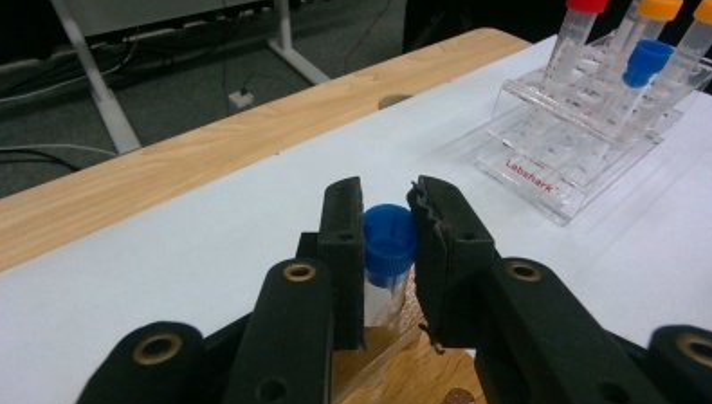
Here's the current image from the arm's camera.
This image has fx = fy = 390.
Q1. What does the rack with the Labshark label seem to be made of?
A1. It seems to be made of clear plastic.

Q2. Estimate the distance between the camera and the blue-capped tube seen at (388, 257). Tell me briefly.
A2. Roughly 3.5 inches from the viewpoint.

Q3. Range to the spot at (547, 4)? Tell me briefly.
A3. 38.6 inches, roughly.

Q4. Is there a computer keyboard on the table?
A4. No, there is no keyboard on the table.

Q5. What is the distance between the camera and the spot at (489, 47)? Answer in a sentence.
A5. Its depth is about 19.8 inches.

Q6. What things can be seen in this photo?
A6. Gripper jaws, capped tubes, a clear rack, a table, a white surface, cables

